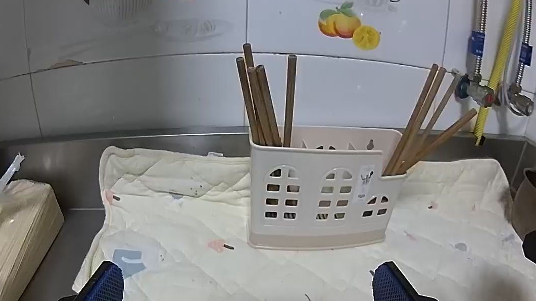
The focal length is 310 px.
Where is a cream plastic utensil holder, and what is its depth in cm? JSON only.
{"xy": [319, 193], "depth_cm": 34.9}
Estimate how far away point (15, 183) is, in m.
0.382
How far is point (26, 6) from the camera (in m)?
0.319
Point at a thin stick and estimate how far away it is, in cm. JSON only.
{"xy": [240, 61], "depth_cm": 25.4}
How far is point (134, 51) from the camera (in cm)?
38.3
